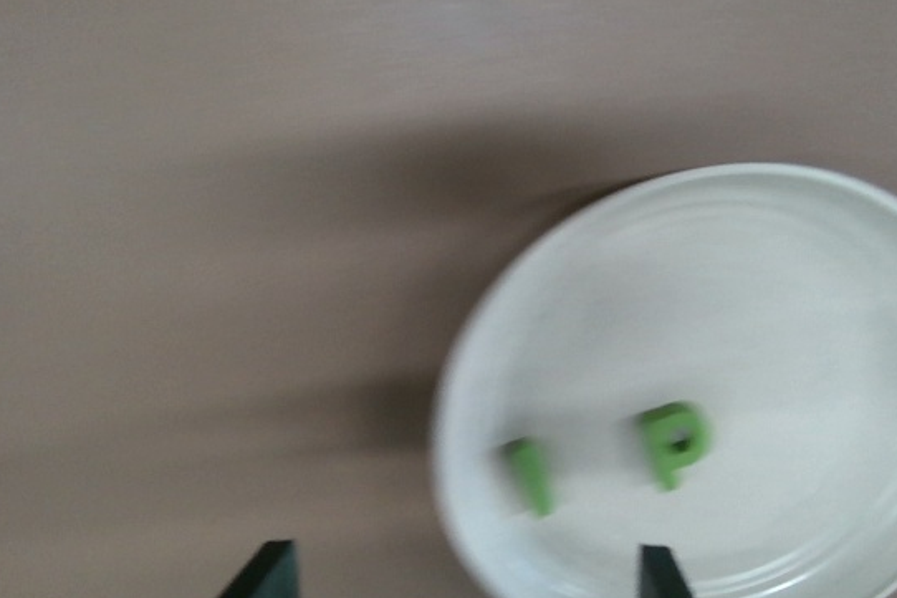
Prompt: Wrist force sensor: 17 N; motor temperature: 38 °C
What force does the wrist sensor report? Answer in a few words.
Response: 17 N

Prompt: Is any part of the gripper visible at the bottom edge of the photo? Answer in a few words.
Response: Yes, its dark tips are.

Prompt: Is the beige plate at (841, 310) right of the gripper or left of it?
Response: right

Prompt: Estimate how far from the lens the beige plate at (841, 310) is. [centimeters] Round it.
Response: 23 cm

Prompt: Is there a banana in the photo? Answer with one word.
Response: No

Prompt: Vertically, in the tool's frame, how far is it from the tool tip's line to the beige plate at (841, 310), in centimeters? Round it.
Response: 6 cm up

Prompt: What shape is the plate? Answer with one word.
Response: Round

